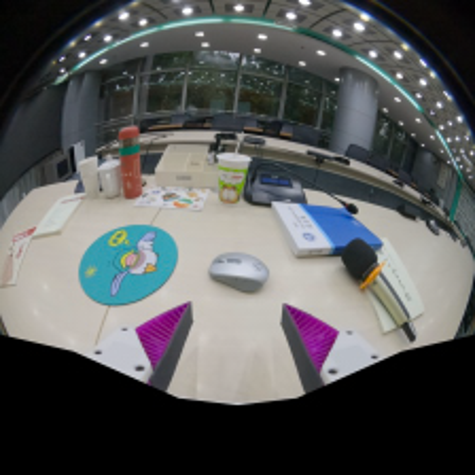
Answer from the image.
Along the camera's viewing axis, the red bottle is 440 mm out.
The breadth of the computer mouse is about 59 mm.
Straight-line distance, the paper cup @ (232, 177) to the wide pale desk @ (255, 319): 342 mm.
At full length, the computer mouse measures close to 91 mm.
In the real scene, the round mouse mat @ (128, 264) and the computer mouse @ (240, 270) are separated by 209 mm, point to point.
